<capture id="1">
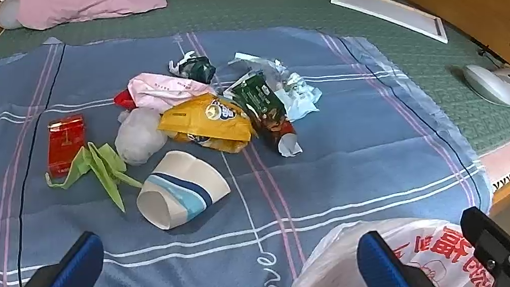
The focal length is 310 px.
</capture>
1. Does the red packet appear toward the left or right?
left
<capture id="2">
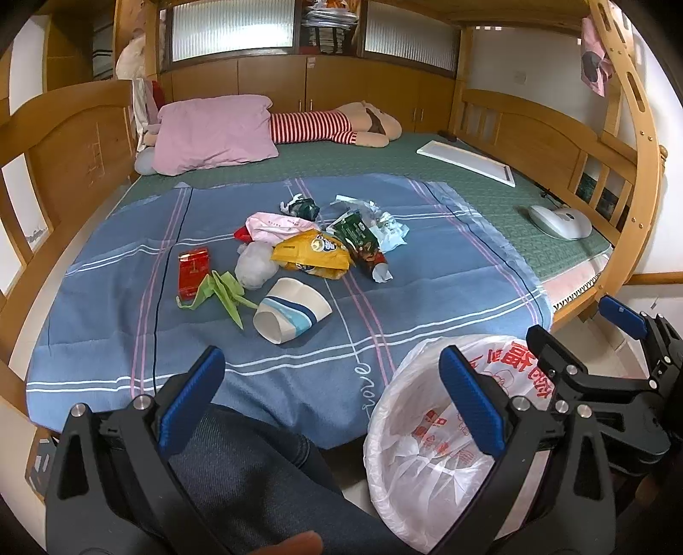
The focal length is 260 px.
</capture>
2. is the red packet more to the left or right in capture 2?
left
